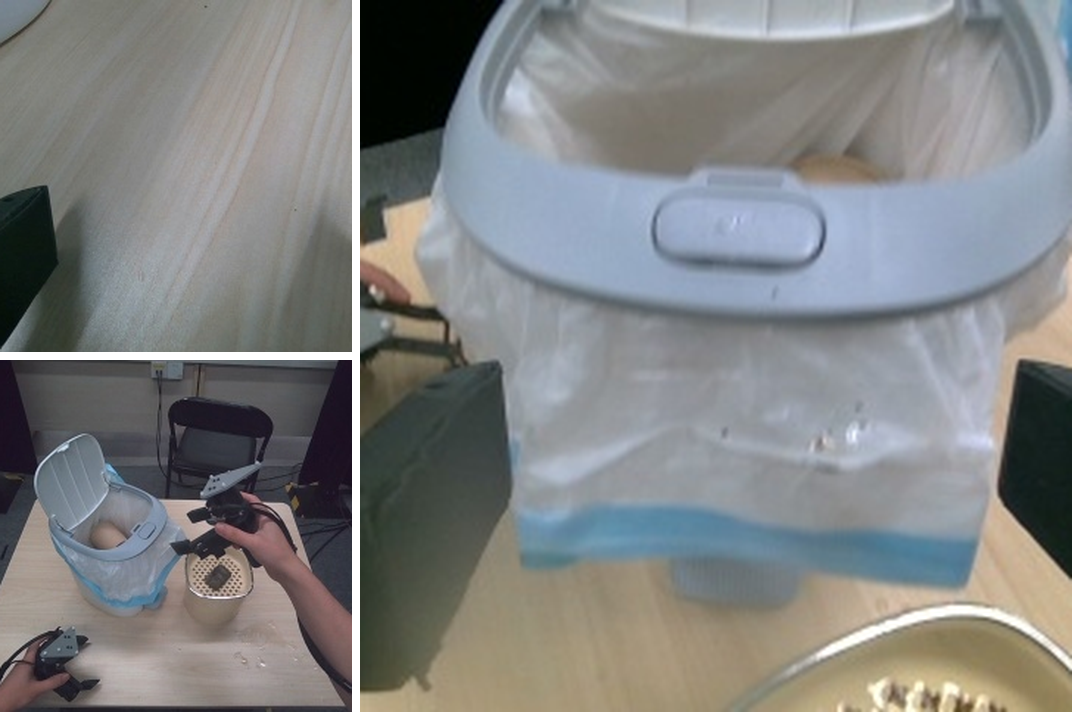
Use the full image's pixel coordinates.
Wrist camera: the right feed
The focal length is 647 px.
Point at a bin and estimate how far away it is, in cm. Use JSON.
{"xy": [758, 236], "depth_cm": 15.4}
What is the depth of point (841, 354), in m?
0.158
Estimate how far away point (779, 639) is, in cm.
33.4
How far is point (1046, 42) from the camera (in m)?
0.197
